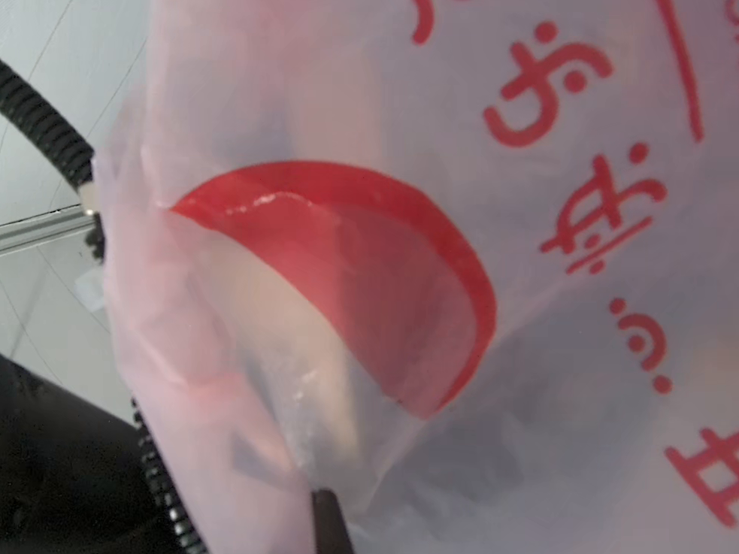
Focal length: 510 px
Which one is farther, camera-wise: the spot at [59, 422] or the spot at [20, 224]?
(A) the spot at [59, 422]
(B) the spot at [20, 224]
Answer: B
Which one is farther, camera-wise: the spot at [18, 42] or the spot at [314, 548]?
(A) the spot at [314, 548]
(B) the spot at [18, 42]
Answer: B
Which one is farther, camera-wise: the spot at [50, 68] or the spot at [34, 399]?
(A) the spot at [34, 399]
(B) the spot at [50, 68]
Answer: B
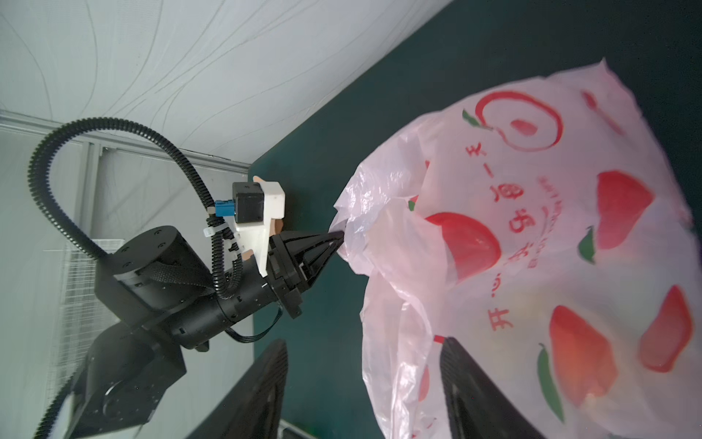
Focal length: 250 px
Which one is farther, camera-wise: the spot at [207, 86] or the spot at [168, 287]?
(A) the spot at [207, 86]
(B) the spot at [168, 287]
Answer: A
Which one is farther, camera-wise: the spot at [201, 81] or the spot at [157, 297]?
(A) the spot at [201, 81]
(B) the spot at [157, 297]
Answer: A
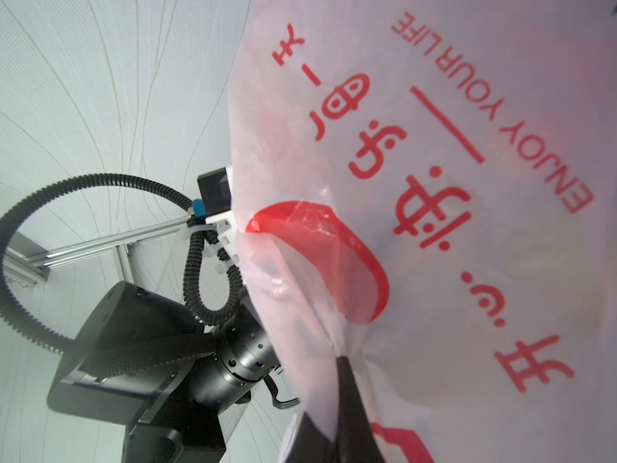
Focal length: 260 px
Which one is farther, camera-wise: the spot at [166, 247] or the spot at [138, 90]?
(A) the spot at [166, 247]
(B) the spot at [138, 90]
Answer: A
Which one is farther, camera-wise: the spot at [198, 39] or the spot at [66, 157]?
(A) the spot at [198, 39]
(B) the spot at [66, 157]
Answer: B
